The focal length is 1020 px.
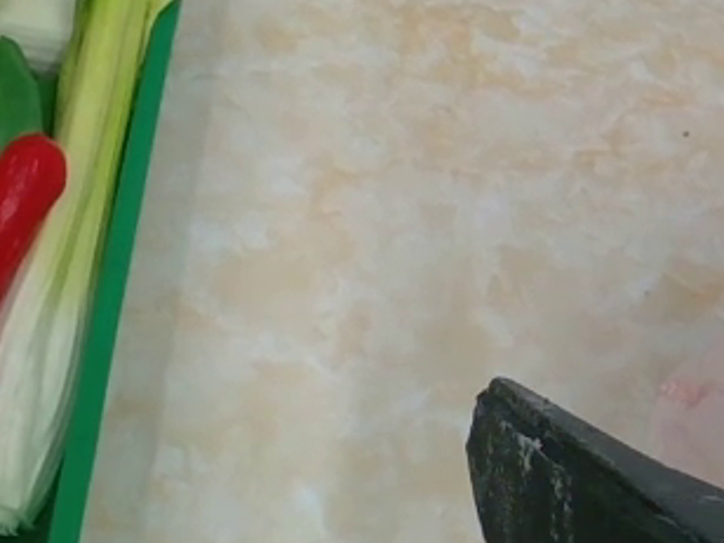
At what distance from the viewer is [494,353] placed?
0.52m

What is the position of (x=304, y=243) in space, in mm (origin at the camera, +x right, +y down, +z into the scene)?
(-32, -14, 529)

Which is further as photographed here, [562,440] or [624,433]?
[624,433]

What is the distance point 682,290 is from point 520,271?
8.5 cm

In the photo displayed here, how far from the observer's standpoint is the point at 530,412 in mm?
133

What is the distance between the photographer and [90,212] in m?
0.44

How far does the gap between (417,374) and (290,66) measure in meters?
0.20

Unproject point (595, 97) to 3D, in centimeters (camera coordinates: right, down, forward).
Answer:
(13.1, -10.0, 62.1)

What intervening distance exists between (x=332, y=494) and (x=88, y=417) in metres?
0.12

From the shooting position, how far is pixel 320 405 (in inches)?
19.11

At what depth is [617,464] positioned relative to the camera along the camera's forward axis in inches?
4.46

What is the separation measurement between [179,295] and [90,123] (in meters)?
0.10

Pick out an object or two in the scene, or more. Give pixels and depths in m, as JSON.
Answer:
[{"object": "green vegetable tray", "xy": [130, 226], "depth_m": 0.444}]

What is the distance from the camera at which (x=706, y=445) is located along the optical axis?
0.34 meters

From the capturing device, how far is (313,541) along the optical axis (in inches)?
17.82

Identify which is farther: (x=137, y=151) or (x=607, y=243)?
(x=607, y=243)

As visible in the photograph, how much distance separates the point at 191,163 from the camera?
53.8 centimetres

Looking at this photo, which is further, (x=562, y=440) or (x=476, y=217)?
(x=476, y=217)
